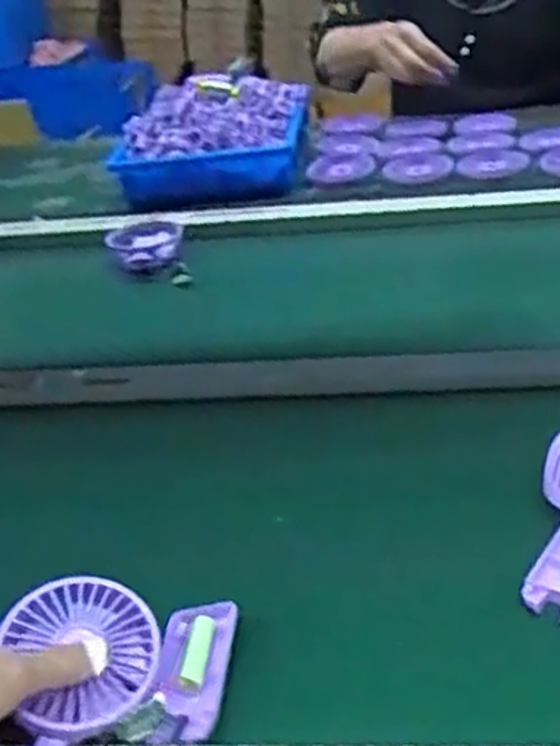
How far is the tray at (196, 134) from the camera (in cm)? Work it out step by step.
Endpoints: (111, 153), (305, 130)
Physical size: about 28.1 cm
Size in the image = sqrt((305 - 111)^2 + (153 - 130)^2) = 195 px
Focal length: about 920 px
Distance = focal length * physical size / size in the image = 920 * 28.1 / 195 = 132.6 cm
